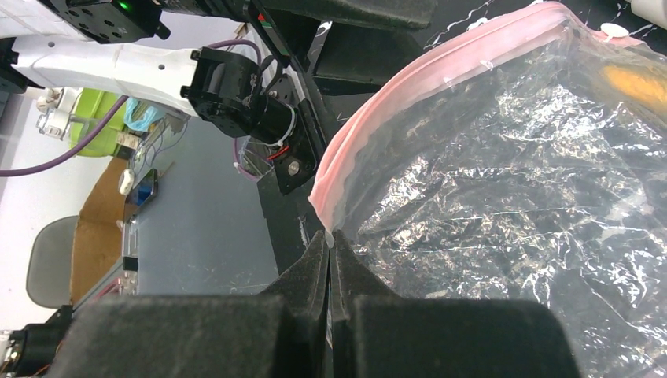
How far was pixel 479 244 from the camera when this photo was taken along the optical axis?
0.930 ft

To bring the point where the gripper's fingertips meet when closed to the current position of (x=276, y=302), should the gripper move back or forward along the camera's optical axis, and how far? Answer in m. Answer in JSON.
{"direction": "back", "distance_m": 0.114}

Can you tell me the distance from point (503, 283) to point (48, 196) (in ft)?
4.90

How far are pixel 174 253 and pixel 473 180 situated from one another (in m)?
0.53

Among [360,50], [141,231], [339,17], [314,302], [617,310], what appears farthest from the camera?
[141,231]

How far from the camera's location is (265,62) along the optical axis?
53.9 cm

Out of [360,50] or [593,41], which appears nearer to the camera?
[360,50]

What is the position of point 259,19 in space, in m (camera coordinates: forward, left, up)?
(0.179, 0.040, 0.092)

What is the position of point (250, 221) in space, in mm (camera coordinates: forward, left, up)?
(493, 121, -42)

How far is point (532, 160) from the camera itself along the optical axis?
27.2 centimetres

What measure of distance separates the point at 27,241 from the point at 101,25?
1.31m

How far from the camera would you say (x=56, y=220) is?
3.951 feet

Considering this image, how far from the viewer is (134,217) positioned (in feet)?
2.55

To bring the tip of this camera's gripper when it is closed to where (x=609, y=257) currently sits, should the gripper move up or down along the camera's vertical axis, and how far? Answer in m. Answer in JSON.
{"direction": "down", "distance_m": 0.025}

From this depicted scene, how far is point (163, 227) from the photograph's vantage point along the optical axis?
2.184ft

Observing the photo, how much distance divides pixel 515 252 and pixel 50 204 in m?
1.50

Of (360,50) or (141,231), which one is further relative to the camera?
(141,231)

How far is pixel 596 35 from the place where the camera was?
0.867 ft

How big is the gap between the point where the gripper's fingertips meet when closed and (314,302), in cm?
7.7

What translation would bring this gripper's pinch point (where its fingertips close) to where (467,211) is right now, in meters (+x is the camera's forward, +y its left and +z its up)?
(0.145, -0.117, 0.003)

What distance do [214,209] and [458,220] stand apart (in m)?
0.41

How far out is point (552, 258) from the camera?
249 mm

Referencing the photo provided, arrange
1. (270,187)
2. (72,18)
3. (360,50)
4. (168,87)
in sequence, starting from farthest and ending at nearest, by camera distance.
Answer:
(270,187) → (168,87) → (72,18) → (360,50)

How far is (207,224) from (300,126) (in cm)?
24.0

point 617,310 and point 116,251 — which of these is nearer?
point 617,310

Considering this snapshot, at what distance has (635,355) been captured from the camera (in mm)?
208

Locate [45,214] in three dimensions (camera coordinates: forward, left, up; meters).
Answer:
(1.204, 1.032, -0.079)
